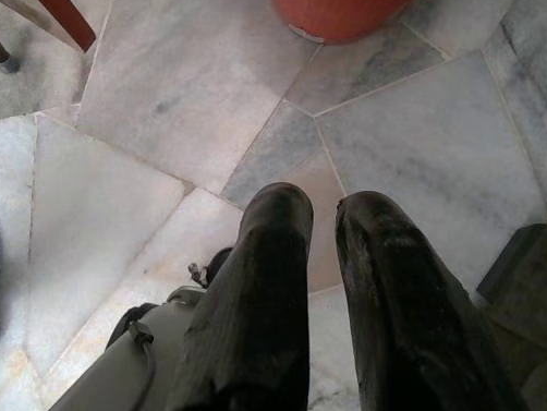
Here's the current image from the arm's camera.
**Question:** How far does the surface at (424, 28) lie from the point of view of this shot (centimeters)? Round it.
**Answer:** around 65 cm

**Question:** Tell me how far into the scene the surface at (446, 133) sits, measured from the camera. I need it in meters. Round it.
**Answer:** around 0.65 m

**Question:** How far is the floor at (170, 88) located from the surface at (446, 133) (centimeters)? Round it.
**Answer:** around 42 cm

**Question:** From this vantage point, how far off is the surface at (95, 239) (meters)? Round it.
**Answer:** around 0.63 m

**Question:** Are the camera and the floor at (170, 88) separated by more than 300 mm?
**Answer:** yes

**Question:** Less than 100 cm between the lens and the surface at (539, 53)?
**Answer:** yes

